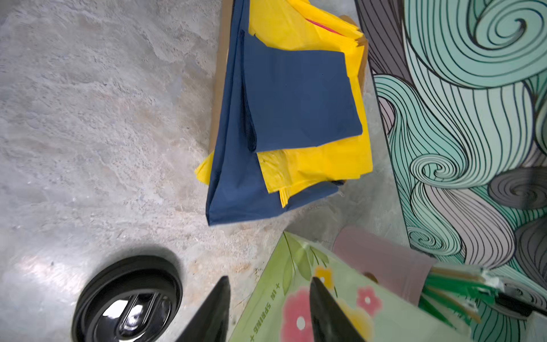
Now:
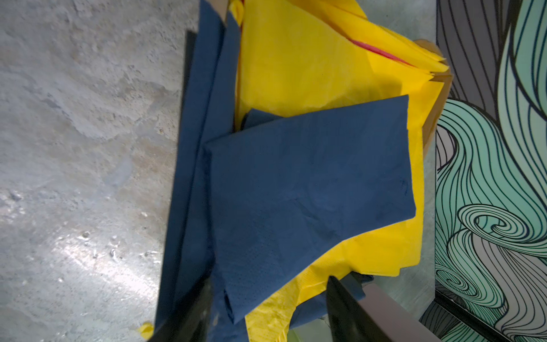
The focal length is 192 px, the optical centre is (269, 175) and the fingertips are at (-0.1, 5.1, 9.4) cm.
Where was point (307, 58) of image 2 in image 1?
[280, 19]
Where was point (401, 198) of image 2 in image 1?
[351, 118]
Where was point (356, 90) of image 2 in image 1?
[311, 45]
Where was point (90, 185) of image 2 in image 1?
[159, 90]
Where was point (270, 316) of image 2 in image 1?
[275, 171]
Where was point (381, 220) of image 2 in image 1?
[340, 132]
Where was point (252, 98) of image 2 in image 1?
[253, 32]
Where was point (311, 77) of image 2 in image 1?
[283, 31]
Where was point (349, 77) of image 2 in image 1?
[306, 37]
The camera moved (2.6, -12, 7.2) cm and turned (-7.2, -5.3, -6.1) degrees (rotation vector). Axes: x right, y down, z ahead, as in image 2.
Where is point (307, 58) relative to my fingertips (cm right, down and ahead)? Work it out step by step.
In image 1: (280, 19)
Lens distortion: small, but non-square pixels can throw off triangulation
Depth ~ 11.8 cm
Right of the camera ~ 2.3 cm
Down from the camera ~ -6.7 cm
Offset = (right, down, depth) - fingertips = (2.3, -6.7, 11.8) - (-0.1, 5.1, 9.4) = (2.4, -11.8, 2.4) cm
Between the fingers? no
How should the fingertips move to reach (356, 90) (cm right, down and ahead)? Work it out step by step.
In image 1: (311, 45)
Lens distortion: small, but non-square pixels can throw off triangulation
Depth ~ 15.2 cm
Right of the camera ~ 6.9 cm
Down from the camera ~ -6.3 cm
Offset = (right, down, depth) - fingertips = (6.9, -6.3, 15.2) - (-0.1, 5.1, 9.4) = (7.0, -11.4, 5.8) cm
Between the fingers? no
